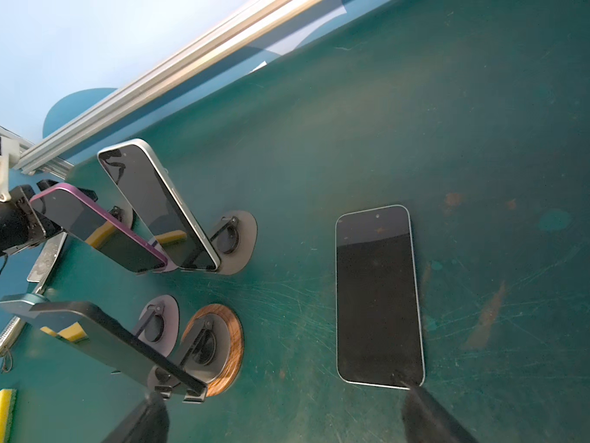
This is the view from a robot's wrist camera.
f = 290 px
To reach the purple-edged phone at (96, 229) from the image centre, should the gripper move towards or away from the image's right edge?
away from
If I tell the robot to shift its gripper leftward in the camera frame, will that help it reach the silver-edged phone at (154, 211)?
yes
To place a caption next to the purple-edged phone at (96, 229) outside the gap between the purple-edged phone at (96, 229) and the gripper, should it sit to the left or right of the purple-edged phone at (96, 229)?
left
